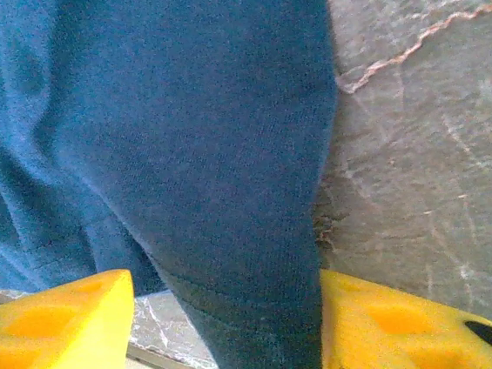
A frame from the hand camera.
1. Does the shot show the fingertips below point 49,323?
No.
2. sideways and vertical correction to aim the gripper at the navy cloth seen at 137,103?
2.2 centimetres to the left, 4.6 centimetres up.
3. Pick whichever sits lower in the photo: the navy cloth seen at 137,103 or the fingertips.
The fingertips.
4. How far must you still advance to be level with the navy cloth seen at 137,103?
1.9 centimetres.
